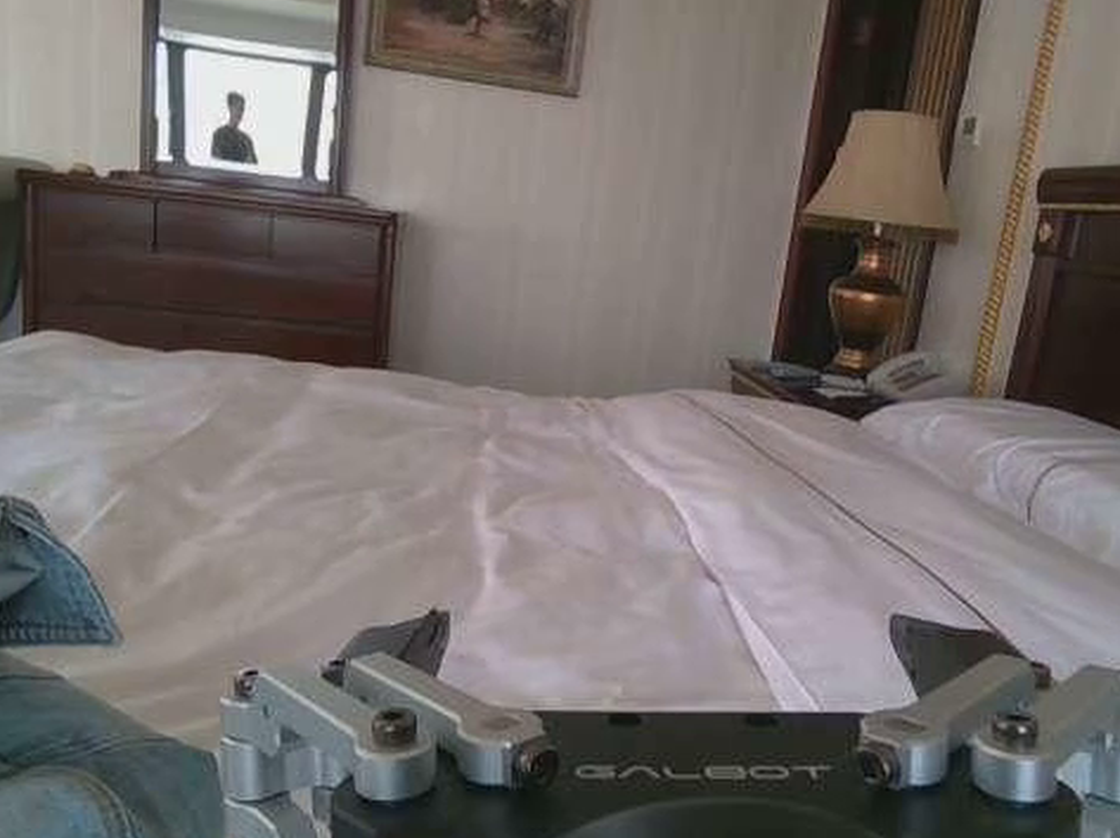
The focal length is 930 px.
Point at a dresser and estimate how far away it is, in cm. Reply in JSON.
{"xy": [140, 259], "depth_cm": 304.1}
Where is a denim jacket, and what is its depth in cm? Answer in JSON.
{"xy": [50, 832], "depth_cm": 36.3}
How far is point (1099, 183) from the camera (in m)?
1.97
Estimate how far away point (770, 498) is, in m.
1.05
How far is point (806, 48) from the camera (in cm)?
382.3
